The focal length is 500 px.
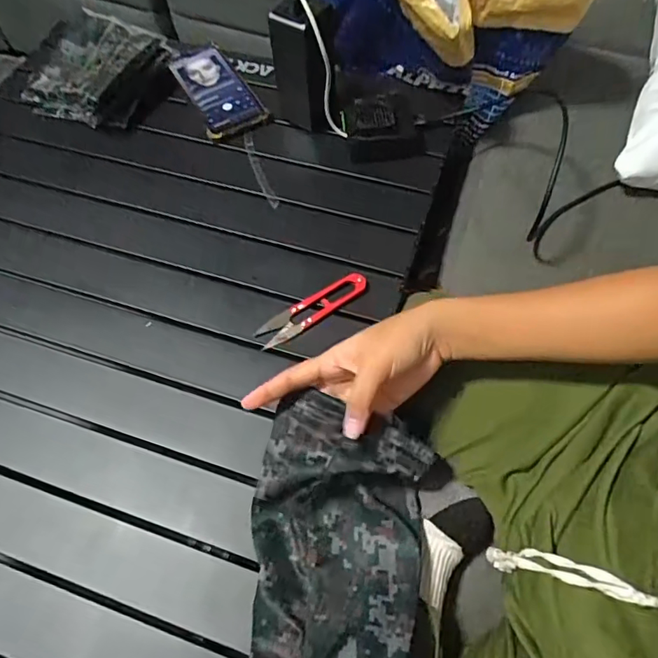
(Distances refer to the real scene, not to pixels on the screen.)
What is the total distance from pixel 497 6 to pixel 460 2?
51 millimetres

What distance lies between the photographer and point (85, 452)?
1.426ft

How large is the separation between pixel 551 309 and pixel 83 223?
479mm

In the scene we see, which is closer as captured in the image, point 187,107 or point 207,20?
point 187,107

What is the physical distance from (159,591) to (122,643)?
0.039 meters

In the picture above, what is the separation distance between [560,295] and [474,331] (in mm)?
68

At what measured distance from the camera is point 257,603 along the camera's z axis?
36.3cm

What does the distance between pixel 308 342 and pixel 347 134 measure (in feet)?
0.818

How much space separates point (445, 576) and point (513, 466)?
107 mm

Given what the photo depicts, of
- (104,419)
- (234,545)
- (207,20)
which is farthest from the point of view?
(207,20)

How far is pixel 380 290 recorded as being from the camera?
504mm

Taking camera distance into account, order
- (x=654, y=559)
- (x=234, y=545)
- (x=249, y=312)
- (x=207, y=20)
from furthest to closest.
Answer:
(x=207, y=20), (x=249, y=312), (x=234, y=545), (x=654, y=559)

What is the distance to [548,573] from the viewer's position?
0.348 metres

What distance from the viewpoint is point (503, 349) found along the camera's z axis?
388mm

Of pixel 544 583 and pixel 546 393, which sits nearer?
pixel 544 583

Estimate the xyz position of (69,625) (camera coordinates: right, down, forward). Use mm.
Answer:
(-189, 215, 365)

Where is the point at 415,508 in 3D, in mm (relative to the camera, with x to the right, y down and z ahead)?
(74, 152, 427)

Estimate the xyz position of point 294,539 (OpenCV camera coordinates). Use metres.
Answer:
(-0.027, 0.165, 0.393)

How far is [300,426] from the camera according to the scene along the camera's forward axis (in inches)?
15.86

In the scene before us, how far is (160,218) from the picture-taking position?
0.557 meters

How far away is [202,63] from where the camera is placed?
0.657 metres

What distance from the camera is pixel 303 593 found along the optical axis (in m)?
0.374

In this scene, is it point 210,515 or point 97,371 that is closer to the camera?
point 210,515
